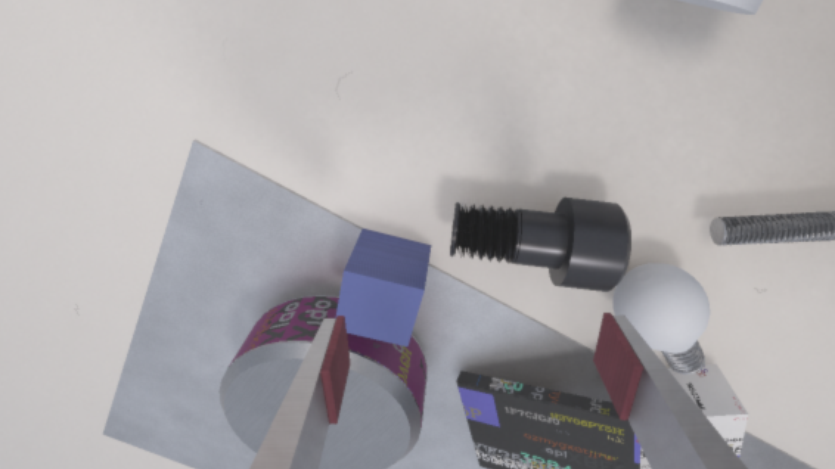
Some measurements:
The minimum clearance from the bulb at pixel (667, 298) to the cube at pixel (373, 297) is 7.1 centimeters.
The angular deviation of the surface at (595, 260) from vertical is 77°.
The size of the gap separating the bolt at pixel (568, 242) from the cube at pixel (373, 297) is 1.1 centimeters.
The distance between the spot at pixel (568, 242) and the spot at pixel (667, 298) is 4.1 centimeters.
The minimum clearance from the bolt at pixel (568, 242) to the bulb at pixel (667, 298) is 0.9 centimeters.
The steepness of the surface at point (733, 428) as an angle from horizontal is 0°.
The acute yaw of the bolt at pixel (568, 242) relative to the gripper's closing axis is 5°.
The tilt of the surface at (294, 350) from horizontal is 46°.
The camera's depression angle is 58°.
